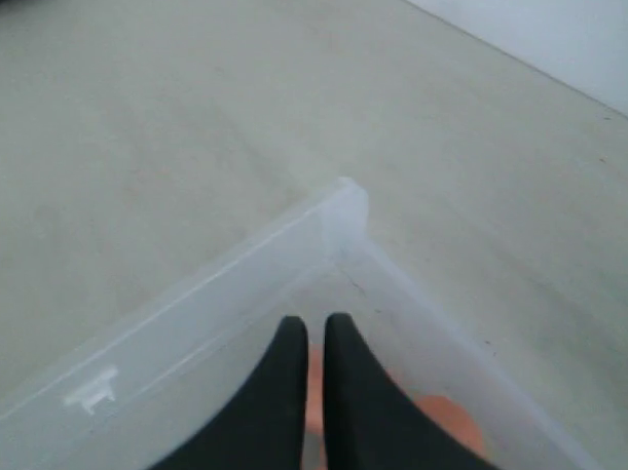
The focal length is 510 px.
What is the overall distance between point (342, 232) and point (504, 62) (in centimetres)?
23.4

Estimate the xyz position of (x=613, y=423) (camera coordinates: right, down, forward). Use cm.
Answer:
(16.1, 10.1, 27.8)

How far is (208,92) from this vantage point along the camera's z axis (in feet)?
1.525

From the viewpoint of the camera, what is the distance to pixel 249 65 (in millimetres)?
485

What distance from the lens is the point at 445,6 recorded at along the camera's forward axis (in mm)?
475

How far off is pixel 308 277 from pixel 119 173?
0.185 meters

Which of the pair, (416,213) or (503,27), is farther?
(503,27)

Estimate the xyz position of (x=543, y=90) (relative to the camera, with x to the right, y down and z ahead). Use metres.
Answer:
(0.194, -0.123, 0.427)

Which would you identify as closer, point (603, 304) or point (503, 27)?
point (603, 304)

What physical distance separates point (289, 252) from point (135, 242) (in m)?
0.112

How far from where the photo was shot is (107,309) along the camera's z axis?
13.17 inches

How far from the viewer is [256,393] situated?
85 millimetres

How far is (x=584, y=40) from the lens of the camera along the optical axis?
1.264 ft

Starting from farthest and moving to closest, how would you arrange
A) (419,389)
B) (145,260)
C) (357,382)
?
(145,260) > (419,389) > (357,382)

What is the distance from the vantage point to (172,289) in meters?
0.339

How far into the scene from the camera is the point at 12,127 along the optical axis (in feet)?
1.493

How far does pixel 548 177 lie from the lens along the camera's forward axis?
0.376 m

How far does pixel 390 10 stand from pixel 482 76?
0.443ft

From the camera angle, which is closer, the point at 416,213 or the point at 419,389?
the point at 419,389

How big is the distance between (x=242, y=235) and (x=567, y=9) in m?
0.300

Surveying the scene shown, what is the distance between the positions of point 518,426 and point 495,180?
177 millimetres

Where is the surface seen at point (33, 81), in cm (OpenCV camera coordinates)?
(-27.3, -15.0, 49.5)

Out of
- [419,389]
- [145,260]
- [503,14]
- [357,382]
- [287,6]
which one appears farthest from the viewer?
[287,6]
